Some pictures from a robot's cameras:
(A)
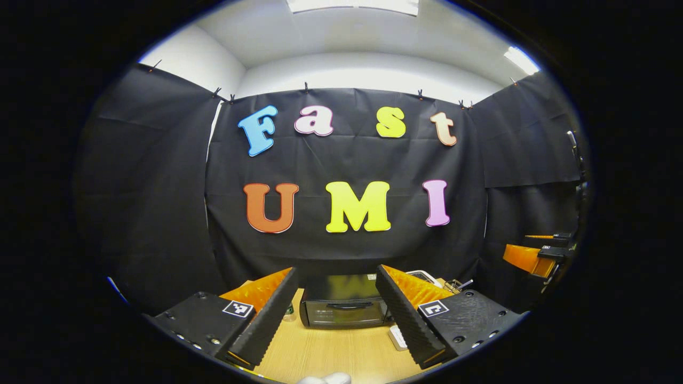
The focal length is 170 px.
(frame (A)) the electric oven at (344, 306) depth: 0.386 metres
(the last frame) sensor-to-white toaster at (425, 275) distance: 0.562 metres
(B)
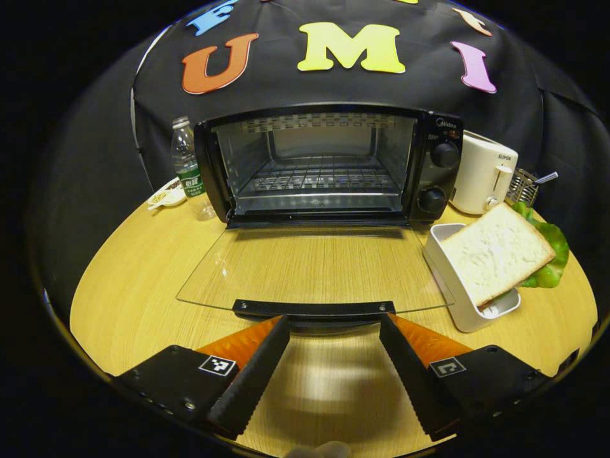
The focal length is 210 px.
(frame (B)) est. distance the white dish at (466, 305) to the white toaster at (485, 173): 0.246 metres
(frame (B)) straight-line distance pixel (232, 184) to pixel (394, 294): 0.266 metres
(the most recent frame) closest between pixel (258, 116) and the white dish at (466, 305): the white dish at (466, 305)
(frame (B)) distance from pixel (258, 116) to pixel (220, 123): 0.048 metres
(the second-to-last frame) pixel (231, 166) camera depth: 0.790 metres
